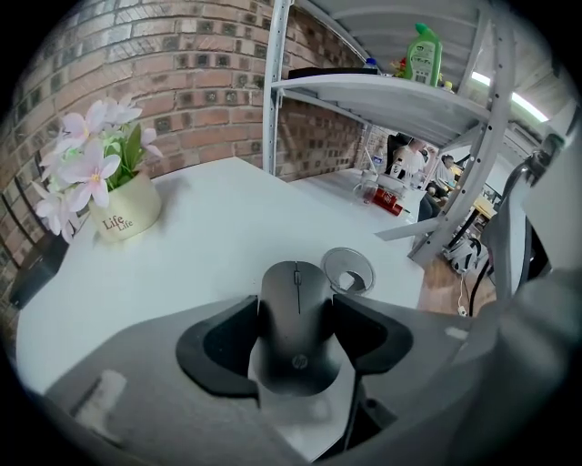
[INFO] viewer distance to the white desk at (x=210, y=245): 0.153 m.
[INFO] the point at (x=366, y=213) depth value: 0.526 m.
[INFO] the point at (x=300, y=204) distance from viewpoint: 0.238 m.
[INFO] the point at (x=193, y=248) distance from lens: 0.145 m.
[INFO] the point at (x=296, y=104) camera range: 0.474 m.
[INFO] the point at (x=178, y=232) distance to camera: 0.160 m.
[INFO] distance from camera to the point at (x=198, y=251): 0.143 m.
